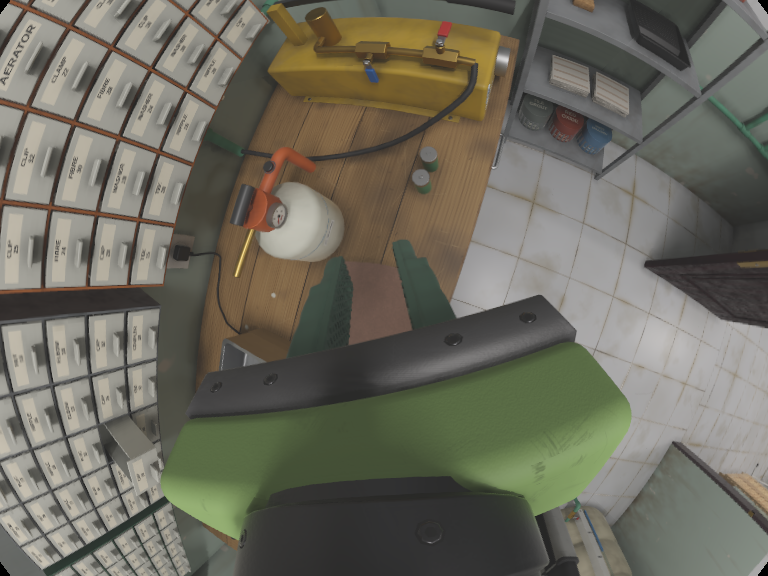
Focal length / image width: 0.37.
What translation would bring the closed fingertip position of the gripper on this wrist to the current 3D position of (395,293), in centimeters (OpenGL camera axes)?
(3.1, -2.6, -38.0)

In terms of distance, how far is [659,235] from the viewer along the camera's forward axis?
1069mm

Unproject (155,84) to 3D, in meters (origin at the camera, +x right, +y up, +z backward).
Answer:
(-0.324, 0.289, -0.234)

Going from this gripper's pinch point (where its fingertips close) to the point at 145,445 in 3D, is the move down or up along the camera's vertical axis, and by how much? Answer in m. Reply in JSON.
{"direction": "down", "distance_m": 0.288}

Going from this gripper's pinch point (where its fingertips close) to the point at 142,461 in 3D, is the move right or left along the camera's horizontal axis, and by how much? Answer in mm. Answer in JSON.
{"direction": "left", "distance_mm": 401}

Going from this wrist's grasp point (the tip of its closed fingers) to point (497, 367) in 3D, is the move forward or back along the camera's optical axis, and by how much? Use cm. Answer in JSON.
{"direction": "back", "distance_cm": 12.9}

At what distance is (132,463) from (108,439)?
17.0cm

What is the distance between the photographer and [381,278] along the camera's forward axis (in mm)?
571

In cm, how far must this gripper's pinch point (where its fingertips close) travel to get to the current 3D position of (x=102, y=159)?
39.6

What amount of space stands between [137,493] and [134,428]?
0.126m

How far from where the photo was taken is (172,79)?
0.258m

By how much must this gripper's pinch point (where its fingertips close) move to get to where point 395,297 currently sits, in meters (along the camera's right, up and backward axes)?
(0.031, -0.034, -0.380)

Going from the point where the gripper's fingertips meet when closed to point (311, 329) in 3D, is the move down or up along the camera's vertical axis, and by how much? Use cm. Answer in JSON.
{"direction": "down", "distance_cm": 3.1}

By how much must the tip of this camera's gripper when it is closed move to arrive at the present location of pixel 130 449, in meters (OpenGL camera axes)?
(-0.418, -0.286, -0.100)

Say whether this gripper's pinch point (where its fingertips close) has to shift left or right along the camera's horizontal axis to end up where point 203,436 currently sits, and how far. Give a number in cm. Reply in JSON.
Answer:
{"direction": "left", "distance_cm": 3.8}

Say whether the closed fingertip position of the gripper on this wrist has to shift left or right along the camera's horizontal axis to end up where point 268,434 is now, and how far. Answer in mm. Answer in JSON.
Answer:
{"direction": "left", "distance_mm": 18}

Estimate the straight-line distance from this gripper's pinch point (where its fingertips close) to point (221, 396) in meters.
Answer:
0.131

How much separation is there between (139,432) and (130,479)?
0.110 meters

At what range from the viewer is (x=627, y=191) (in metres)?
1.115

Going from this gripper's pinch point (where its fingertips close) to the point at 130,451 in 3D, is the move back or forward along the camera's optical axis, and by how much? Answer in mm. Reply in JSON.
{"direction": "forward", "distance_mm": 97}
